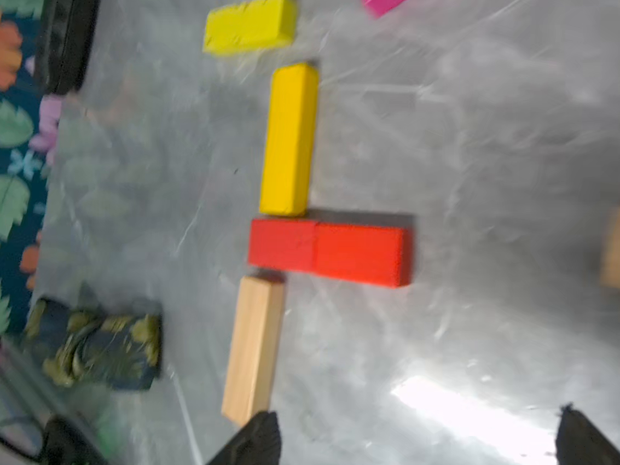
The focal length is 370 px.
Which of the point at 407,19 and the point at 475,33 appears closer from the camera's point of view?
the point at 475,33

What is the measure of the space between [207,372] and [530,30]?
1.003 ft

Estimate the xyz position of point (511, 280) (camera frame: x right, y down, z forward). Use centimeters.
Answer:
(9.4, 2.1, 15.5)

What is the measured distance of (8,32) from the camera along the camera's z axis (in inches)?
22.60

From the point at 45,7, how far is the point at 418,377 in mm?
548

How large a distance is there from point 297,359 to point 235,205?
0.393 ft

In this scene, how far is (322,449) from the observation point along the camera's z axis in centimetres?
22.9

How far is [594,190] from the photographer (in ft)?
0.433

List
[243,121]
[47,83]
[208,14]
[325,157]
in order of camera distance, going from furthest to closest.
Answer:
[47,83] → [208,14] → [243,121] → [325,157]

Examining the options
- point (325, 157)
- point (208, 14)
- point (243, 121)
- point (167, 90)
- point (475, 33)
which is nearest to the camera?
point (475, 33)

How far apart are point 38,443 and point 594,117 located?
0.636 metres

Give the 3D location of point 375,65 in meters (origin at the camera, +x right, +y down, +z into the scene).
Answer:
(0.041, -0.094, 0.217)

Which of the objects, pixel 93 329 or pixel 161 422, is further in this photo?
pixel 93 329

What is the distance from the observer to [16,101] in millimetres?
591

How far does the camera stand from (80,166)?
505 millimetres

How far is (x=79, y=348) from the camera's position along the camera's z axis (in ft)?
1.264

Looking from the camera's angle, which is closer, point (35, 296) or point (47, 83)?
point (47, 83)

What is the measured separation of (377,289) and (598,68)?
0.148 metres

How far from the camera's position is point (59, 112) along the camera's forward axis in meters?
0.617

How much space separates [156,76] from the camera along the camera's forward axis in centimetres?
39.9

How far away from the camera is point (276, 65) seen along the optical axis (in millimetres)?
280

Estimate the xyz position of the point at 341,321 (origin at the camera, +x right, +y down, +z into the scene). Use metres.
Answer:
(0.021, 0.050, 0.224)

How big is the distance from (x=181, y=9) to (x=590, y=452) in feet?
1.394
